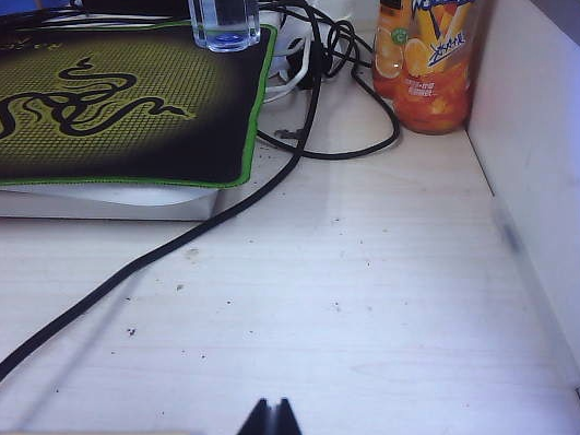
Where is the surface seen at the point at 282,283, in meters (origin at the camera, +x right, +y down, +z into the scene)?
(-0.005, 0.040, 0.302)

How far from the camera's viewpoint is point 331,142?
1.409 ft

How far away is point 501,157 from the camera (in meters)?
0.353

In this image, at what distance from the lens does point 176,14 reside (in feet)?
1.609

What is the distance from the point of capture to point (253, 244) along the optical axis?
330 millimetres

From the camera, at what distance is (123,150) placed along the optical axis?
0.300 metres

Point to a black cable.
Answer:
(181, 242)

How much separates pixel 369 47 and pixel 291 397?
0.438 meters

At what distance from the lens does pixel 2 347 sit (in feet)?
0.900

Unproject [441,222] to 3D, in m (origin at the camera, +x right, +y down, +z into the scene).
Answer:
(0.106, 0.003, 0.341)

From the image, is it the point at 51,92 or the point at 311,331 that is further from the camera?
the point at 51,92

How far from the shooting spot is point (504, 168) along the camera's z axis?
0.348 m

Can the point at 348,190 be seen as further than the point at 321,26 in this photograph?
No

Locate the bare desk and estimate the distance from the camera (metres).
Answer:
[401, 319], 0.278 metres

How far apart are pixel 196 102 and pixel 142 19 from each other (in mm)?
192

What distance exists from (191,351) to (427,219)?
18.1 cm

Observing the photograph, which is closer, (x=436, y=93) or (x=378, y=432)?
(x=378, y=432)

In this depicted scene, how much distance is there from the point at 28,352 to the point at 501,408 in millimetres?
238

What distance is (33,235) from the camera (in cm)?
34.3
